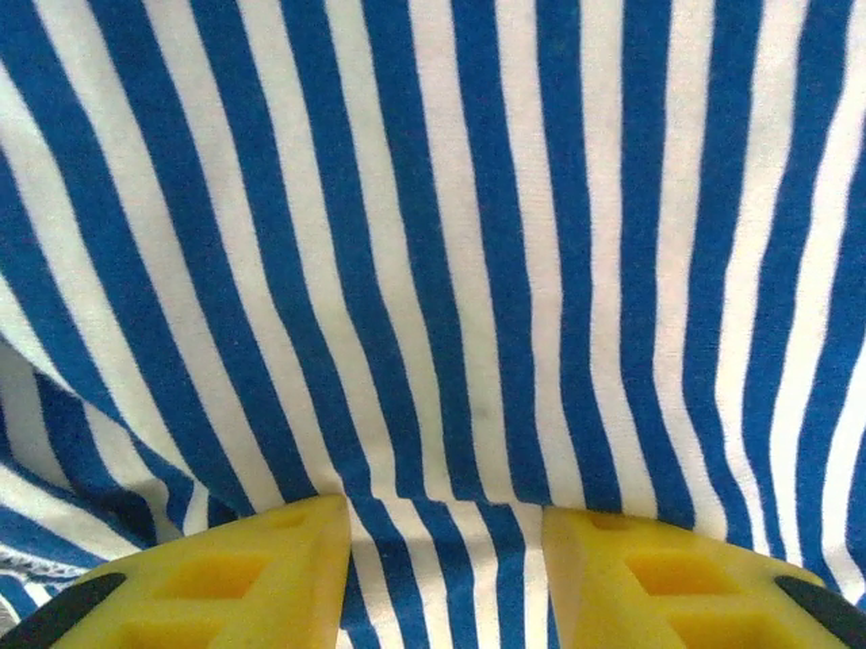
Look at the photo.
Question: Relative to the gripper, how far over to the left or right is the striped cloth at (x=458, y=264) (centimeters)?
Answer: Just about 0.1 cm to the right.

